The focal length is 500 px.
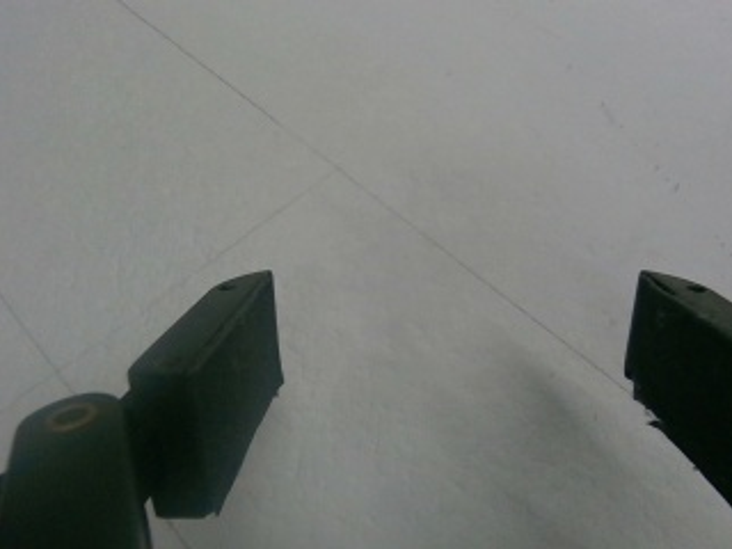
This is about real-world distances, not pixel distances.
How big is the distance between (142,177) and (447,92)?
109mm

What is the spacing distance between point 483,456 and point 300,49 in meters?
0.161

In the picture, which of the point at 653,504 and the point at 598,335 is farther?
the point at 598,335

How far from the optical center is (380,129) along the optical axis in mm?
173

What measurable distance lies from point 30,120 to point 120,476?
167 millimetres

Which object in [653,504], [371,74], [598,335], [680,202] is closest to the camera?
[653,504]

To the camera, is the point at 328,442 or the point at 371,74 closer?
the point at 328,442

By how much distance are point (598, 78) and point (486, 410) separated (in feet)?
0.462

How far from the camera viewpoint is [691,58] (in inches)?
7.59

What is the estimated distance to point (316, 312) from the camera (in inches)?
5.45

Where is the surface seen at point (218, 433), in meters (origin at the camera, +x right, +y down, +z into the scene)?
(-0.021, 0.023, 0.073)

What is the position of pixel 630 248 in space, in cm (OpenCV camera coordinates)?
(8.2, -0.8, 14.7)

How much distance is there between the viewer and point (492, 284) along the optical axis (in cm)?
14.1

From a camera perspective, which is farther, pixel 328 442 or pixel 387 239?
pixel 387 239

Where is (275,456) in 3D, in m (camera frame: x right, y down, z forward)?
(-0.021, 0.043, 0.120)

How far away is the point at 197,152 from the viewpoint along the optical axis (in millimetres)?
169

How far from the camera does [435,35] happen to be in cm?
20.0

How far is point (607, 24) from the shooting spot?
204mm

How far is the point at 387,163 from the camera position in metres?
0.165

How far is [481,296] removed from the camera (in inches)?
5.51

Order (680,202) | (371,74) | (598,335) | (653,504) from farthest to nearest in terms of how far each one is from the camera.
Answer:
(371,74), (680,202), (598,335), (653,504)

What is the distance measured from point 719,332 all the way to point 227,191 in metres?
0.136

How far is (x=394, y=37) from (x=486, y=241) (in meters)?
0.102
